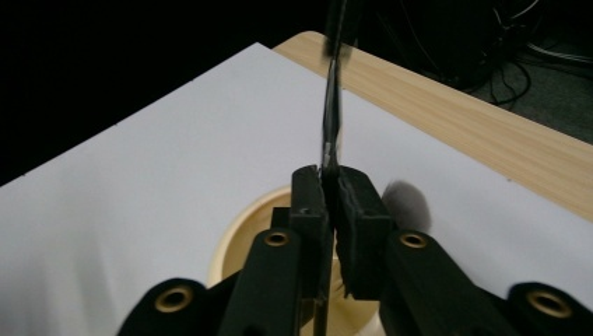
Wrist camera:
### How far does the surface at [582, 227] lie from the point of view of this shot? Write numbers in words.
twenty-two centimetres

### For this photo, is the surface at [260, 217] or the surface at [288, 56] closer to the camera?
the surface at [260, 217]

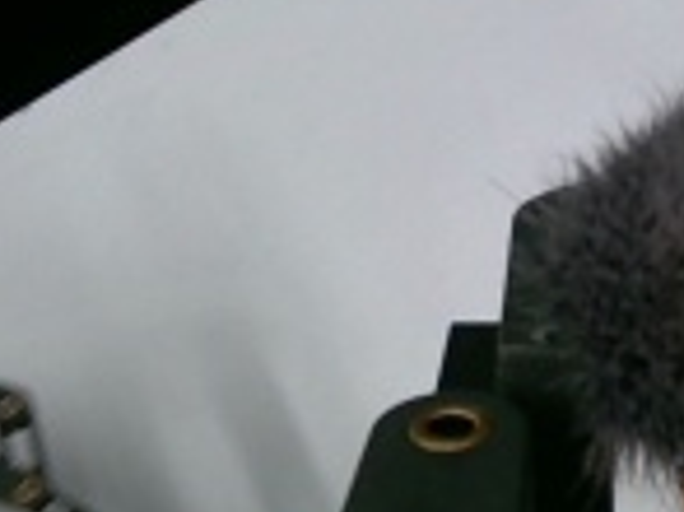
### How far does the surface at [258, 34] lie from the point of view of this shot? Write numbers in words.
fifty centimetres

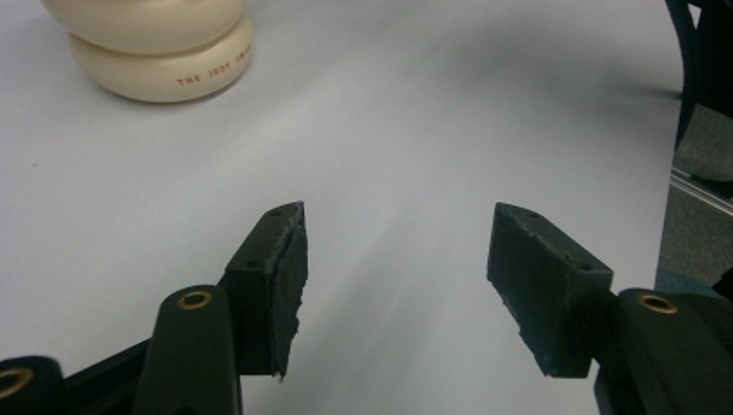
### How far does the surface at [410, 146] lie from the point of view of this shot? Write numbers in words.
twenty-four centimetres

